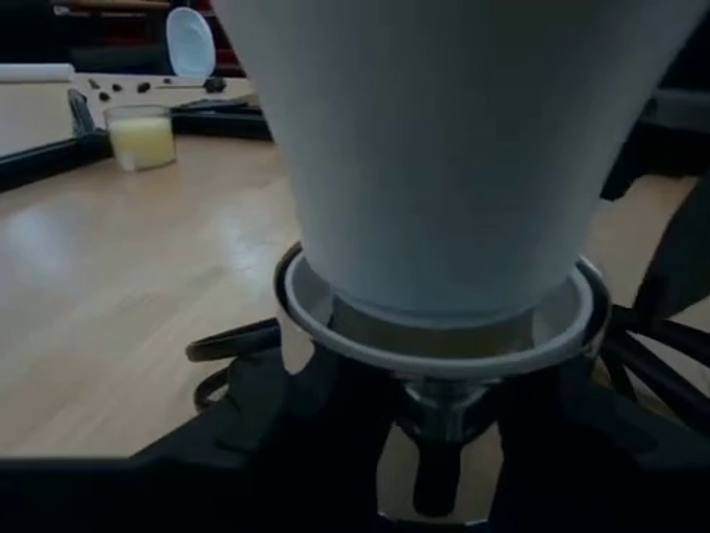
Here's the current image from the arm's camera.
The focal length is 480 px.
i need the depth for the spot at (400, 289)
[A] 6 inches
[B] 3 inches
B
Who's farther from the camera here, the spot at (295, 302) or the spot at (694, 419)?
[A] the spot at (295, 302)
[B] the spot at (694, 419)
B
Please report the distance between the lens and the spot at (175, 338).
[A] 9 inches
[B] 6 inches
A
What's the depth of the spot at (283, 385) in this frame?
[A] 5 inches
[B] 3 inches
B
